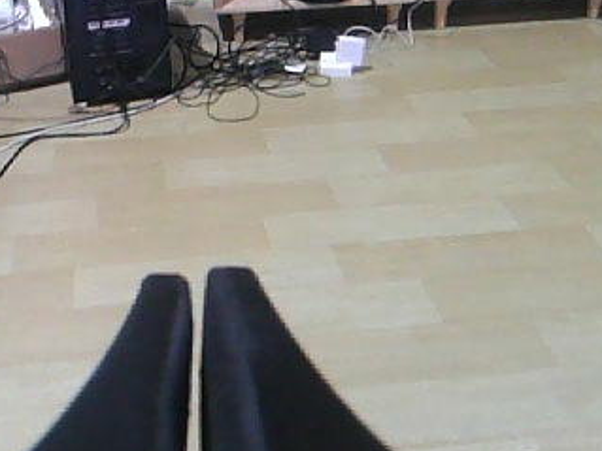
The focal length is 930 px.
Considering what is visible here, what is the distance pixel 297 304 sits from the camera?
161.9 cm

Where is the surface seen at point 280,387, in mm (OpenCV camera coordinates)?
(-2, 15, 90)

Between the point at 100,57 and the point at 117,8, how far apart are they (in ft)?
0.424

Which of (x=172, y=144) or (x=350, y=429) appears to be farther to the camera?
(x=172, y=144)

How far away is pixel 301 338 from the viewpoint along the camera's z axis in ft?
5.081

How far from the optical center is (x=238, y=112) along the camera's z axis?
7.292 ft

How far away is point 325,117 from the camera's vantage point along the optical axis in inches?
86.63

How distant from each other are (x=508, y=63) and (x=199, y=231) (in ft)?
3.601

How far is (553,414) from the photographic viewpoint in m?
1.435

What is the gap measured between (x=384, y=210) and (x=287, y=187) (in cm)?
20.6

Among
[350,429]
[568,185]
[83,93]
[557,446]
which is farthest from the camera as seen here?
[83,93]

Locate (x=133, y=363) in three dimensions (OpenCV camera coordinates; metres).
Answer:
(-0.017, 0.014, 0.094)

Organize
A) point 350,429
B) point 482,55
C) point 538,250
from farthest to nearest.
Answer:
point 482,55
point 538,250
point 350,429

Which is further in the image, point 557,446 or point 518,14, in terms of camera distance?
point 518,14

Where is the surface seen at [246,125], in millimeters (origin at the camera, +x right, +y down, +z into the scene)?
(-126, -231, 2166)

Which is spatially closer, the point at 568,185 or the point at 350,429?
the point at 350,429

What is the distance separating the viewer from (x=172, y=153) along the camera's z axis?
2045 mm

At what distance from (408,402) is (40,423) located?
53.5 centimetres

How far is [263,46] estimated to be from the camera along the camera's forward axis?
2.545m

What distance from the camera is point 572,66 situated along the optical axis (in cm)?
246.1

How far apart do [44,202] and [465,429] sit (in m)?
0.936

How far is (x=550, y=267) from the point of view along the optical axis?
5.672 ft

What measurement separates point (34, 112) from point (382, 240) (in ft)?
3.107
